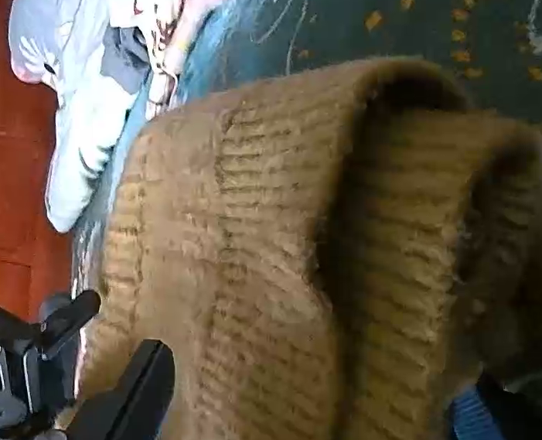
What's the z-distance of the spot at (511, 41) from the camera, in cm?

around 10.9 cm

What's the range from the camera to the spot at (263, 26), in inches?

around 11.0 in

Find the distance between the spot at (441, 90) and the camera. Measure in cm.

around 10.4 cm

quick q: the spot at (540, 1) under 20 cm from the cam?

yes

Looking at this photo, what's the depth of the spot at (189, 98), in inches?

around 16.4 in

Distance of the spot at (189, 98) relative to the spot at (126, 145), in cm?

around 34.8 cm

